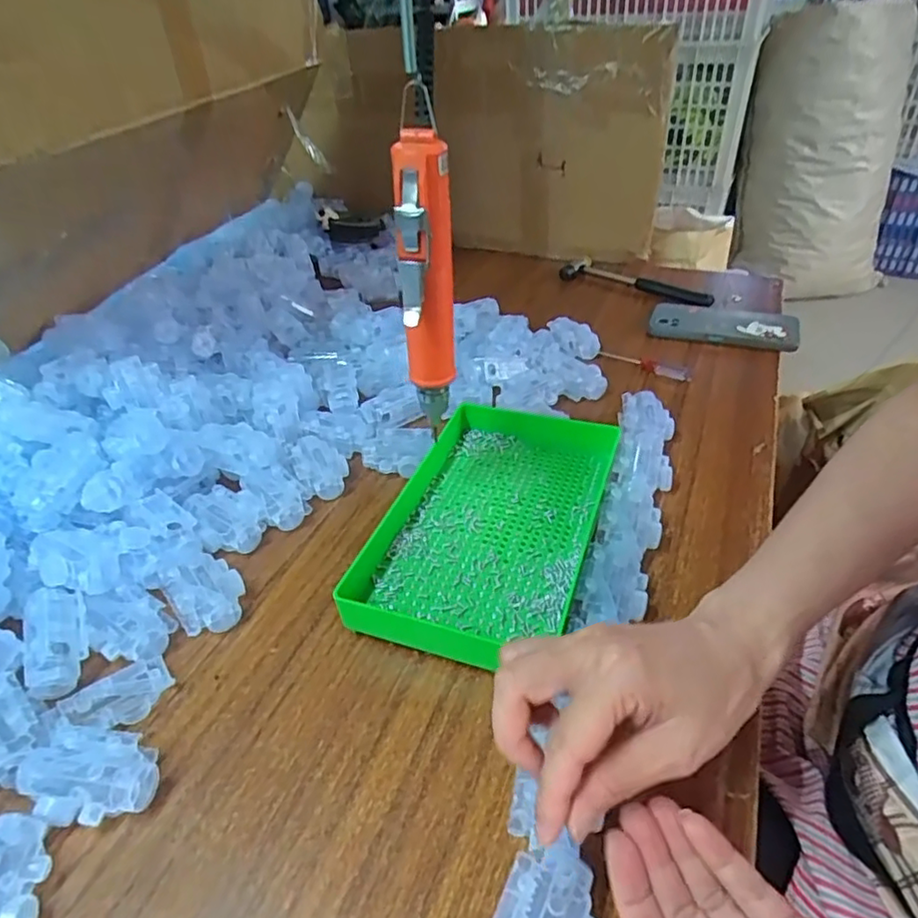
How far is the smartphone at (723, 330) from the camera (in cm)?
72.2
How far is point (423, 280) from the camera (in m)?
0.382
